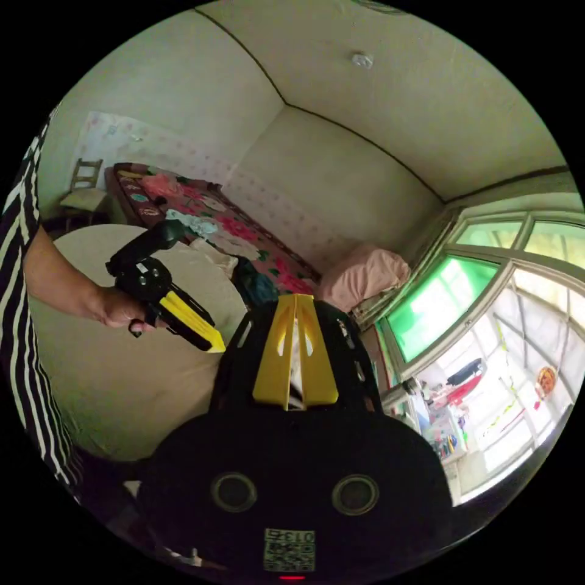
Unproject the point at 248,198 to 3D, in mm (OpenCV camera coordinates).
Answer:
(-696, -1504, 2329)

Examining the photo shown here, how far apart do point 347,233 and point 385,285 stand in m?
0.97

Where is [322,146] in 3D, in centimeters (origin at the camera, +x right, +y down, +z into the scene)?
(39.1, -207.1, 180.4)

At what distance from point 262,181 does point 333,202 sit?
1119 millimetres

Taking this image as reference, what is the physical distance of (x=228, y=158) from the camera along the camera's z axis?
1981 millimetres

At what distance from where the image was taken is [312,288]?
178.9 centimetres

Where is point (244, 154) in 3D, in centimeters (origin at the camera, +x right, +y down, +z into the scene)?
(-80.1, -229.7, 213.2)

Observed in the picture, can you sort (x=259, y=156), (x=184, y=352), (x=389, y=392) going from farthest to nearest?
(x=259, y=156) > (x=389, y=392) > (x=184, y=352)

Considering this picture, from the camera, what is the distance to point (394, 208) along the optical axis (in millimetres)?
1731

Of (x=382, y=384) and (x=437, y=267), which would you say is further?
(x=437, y=267)

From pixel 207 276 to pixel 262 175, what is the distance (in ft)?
7.33

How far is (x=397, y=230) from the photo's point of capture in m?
1.80

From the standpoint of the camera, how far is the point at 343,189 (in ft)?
6.29

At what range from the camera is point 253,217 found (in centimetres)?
238.0

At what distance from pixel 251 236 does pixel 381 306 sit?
1.53 m

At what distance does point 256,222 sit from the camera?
2.34 metres

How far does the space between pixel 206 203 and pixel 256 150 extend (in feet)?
4.41

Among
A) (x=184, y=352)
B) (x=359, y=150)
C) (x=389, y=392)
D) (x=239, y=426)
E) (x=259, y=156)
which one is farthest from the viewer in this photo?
(x=259, y=156)

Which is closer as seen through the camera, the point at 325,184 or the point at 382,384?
the point at 382,384

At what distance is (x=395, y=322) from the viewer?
5.353 feet

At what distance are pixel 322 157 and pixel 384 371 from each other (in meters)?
2.55

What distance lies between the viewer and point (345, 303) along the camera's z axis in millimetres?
1575

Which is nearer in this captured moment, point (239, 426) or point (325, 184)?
point (239, 426)
